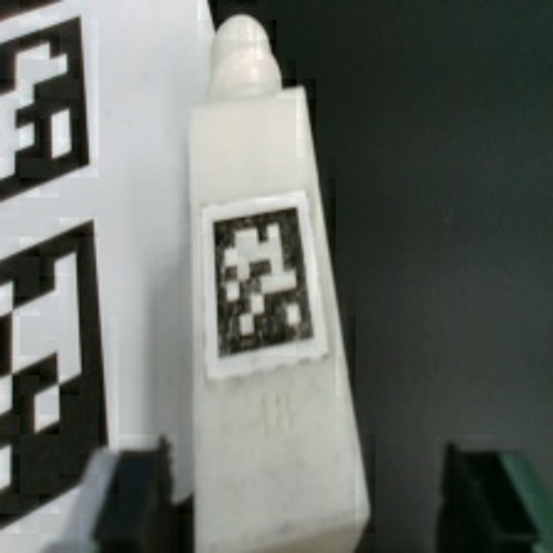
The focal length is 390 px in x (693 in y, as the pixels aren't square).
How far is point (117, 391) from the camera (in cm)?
10.7
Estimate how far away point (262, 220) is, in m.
0.089
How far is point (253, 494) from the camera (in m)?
0.069
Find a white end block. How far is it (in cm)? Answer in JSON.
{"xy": [280, 467], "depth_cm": 7.0}
